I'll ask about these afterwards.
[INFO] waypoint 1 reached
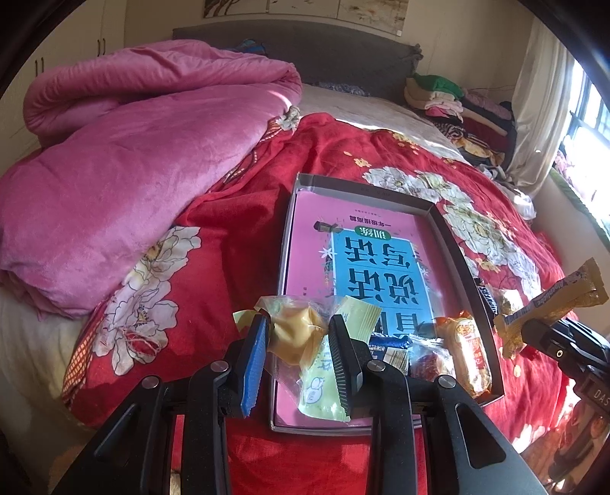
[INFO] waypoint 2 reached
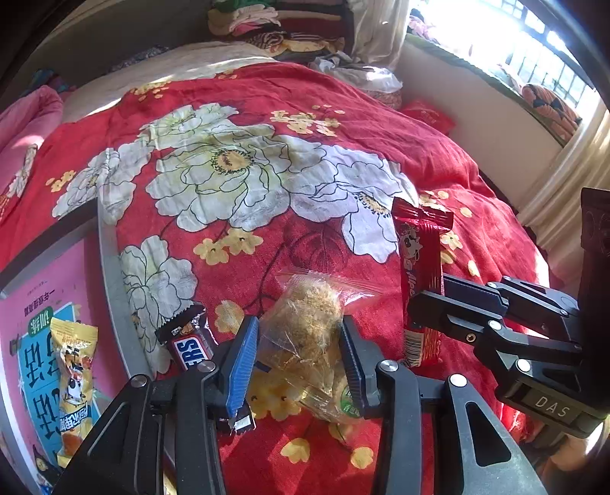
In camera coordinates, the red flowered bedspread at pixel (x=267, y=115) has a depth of 28.0 cm.
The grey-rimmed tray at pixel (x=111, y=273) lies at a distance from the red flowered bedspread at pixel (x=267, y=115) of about 27.6 cm.
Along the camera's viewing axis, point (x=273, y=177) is 20.1 cm out.
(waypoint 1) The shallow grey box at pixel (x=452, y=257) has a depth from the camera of 27.3 cm.
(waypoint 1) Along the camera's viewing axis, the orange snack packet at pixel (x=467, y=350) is 17.4 cm out.
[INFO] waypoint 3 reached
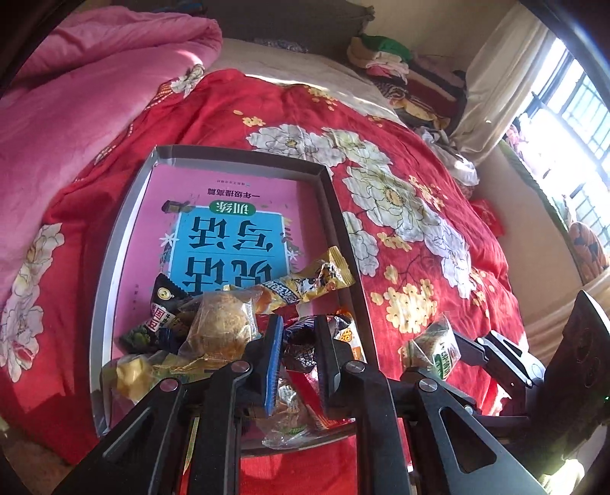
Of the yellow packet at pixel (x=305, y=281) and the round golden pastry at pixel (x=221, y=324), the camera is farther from the yellow packet.
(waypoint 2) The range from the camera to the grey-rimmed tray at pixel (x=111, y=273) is 12.9 cm.
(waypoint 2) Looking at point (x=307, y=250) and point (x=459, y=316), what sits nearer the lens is point (x=459, y=316).
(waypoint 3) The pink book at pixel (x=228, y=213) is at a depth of 24.3 cm.
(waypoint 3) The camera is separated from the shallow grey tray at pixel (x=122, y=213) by 17.0 cm.
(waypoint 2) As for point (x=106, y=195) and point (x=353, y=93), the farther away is point (x=353, y=93).
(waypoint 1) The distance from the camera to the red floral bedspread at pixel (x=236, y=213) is 26.8 cm.
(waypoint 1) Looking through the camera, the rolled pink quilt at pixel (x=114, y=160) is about 17.8 cm away.
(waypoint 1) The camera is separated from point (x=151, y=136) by 24.2 cm.
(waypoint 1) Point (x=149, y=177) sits 20.6 cm from the camera.
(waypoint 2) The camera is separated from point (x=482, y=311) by 9.0 cm.
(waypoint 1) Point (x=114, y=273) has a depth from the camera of 19.1 cm.
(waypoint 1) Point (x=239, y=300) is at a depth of 22.0 cm.
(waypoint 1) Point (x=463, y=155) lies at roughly 127.6 cm from the camera.
